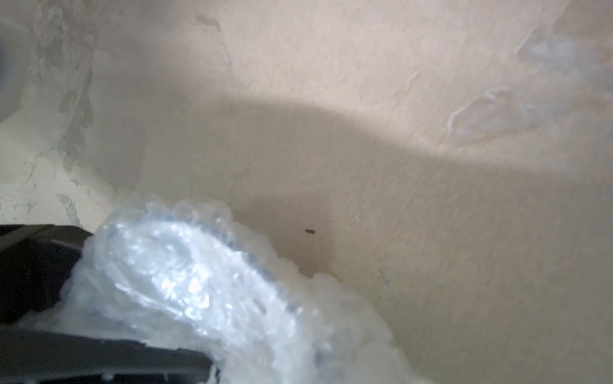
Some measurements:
> Which is the closer of the two, the spot at pixel (346, 103) or the spot at pixel (534, 296)? Tell me briefly.
The spot at pixel (534, 296) sits closer.
> Which is the closer of the two, the spot at pixel (516, 98) or the spot at pixel (191, 108)? Tell me briefly.
The spot at pixel (516, 98) sits closer.
> Which is the closer of the two, the spot at pixel (586, 133) or the spot at pixel (381, 55)? Tell me briefly.
The spot at pixel (586, 133) sits closer.
